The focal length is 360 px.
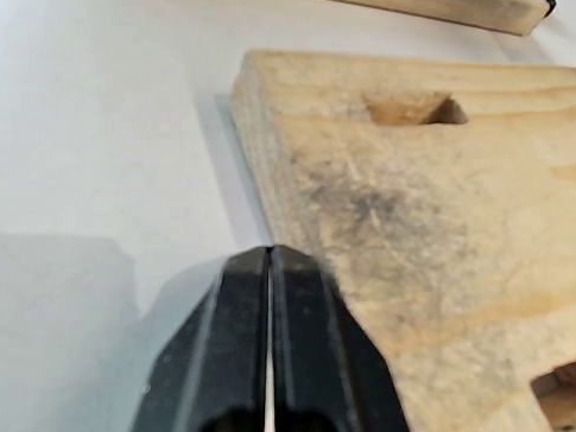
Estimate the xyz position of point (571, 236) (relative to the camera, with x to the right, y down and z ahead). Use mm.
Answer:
(85, 7, 115)

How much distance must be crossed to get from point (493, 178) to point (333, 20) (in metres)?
0.119

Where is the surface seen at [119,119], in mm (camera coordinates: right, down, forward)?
(-56, -32, 118)

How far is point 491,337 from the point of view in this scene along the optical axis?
0.087m

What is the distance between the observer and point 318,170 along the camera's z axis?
99mm

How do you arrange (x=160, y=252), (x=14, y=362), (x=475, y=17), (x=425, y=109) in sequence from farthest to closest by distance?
(x=475, y=17) → (x=425, y=109) → (x=160, y=252) → (x=14, y=362)

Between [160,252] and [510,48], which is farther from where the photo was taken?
[510,48]

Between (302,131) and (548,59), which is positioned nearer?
(302,131)

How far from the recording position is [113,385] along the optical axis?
0.077m

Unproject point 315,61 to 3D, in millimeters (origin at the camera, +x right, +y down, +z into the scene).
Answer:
(9, -50, 123)

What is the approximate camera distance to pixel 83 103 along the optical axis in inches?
4.61

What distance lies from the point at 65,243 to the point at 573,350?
0.431 ft

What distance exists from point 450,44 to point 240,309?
21.0cm

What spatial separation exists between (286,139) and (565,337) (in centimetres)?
8.7

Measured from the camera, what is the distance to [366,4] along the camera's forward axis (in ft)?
0.679

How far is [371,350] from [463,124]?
96mm

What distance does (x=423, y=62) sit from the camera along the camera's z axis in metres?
0.143

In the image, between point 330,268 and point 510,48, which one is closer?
point 330,268

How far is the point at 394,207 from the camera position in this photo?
99mm

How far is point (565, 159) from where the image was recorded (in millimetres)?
139

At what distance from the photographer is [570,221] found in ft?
0.392

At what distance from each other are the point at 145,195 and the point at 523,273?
0.107 metres

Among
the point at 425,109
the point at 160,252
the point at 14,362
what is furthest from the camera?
the point at 425,109
